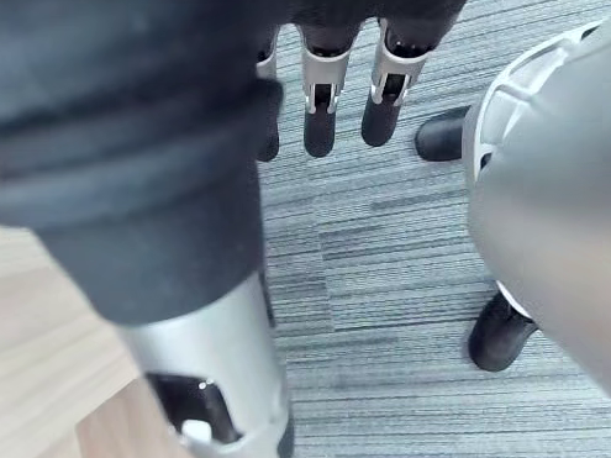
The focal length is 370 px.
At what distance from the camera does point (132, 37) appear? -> roughly 3.7 centimeters
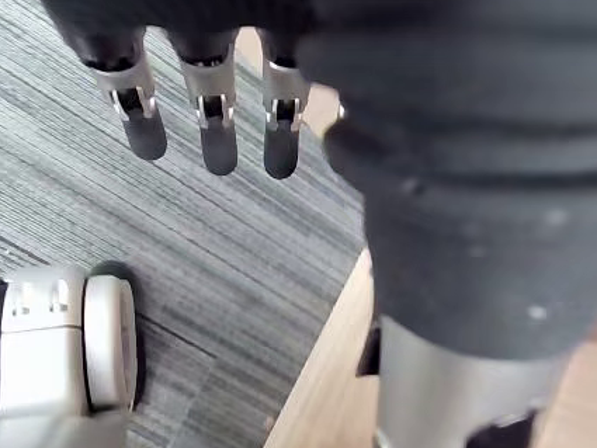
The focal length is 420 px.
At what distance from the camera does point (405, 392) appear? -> roughly 6.2 centimeters
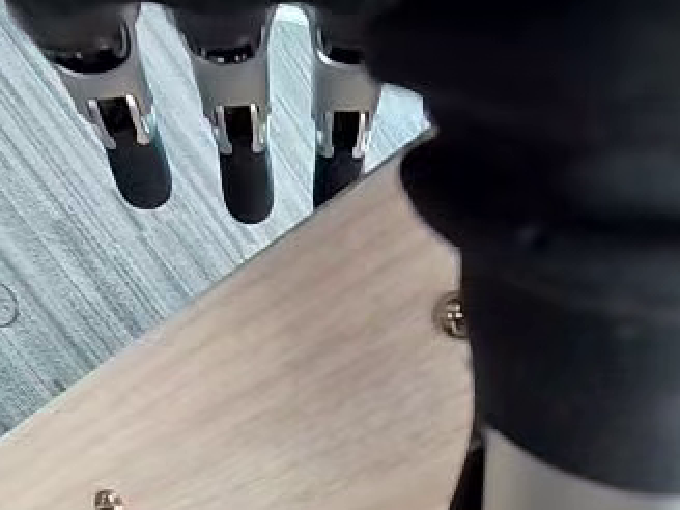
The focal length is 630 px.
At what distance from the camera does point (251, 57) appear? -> roughly 15.8 centimeters
